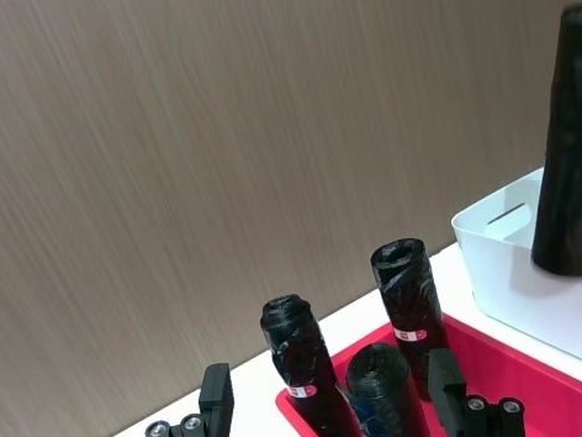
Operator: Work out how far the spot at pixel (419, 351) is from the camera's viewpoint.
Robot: 40.9 cm.
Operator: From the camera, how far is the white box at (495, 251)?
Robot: 46.8 cm.
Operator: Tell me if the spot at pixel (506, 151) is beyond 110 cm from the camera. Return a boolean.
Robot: False
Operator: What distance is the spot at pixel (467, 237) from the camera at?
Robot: 49.6 cm.
